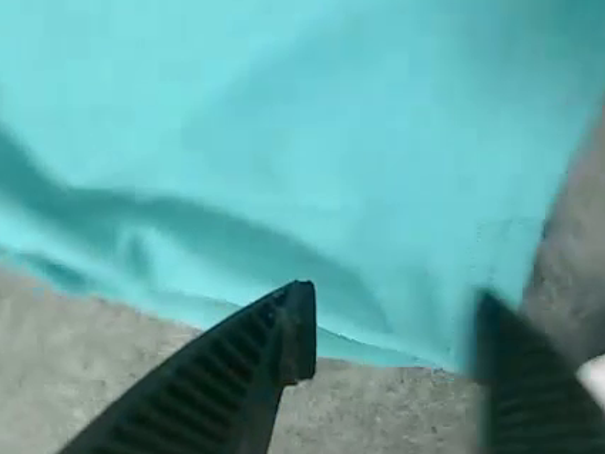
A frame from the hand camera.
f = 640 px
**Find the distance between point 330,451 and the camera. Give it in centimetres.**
Around 25.1 centimetres.

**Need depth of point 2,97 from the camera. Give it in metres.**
That's 0.198 metres.

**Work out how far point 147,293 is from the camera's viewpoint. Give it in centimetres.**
Point 147,293 sits about 22.5 centimetres away.

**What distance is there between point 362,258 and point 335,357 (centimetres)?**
It's about 4.2 centimetres.

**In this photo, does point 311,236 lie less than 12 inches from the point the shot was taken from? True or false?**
true

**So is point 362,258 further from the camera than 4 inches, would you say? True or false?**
true

